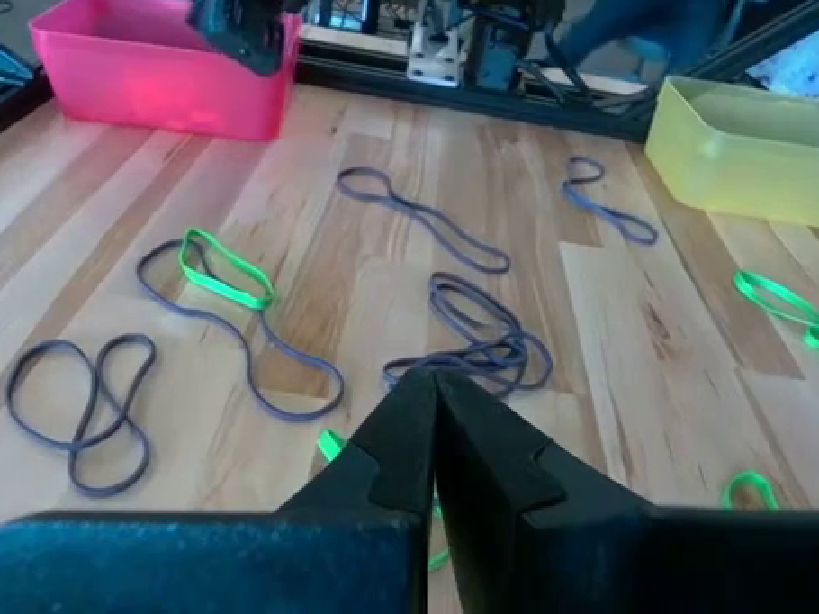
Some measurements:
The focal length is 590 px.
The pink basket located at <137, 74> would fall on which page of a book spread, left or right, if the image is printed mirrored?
right
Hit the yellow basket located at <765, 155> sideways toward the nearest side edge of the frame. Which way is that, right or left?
right
